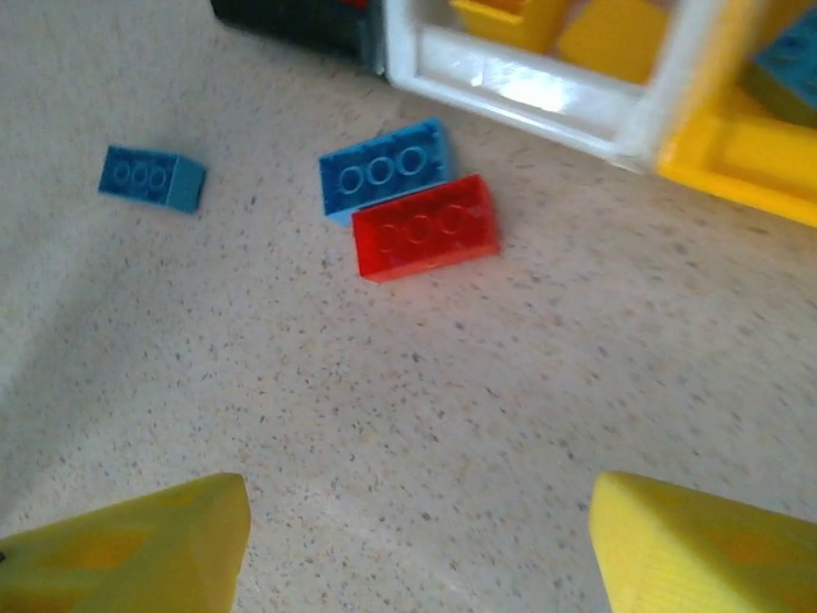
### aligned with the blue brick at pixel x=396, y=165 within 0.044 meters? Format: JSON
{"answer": true}

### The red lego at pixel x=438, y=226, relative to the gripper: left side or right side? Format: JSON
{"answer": "right"}

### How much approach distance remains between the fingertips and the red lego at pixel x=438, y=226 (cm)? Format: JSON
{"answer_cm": 14.6}

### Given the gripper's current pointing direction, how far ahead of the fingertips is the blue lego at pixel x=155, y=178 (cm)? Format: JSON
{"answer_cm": 23.2}

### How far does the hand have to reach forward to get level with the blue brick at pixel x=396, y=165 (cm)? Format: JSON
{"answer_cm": 17.1}

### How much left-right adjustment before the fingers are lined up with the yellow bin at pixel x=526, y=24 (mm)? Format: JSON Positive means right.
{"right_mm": 43}

